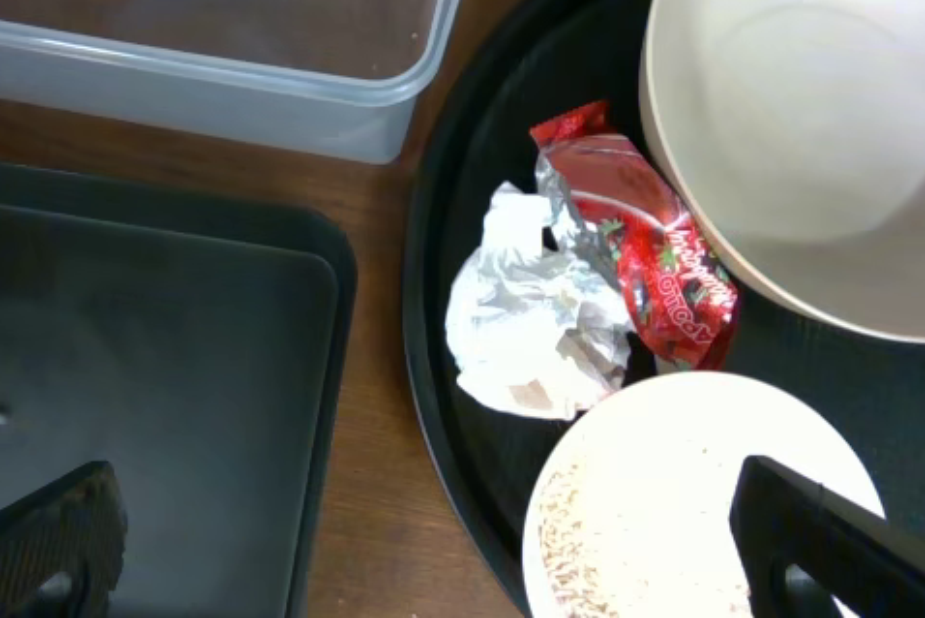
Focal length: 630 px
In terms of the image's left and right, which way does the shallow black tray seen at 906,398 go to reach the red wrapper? Left
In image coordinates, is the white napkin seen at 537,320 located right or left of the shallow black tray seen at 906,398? Left
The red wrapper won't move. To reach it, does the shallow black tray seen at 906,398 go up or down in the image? Up
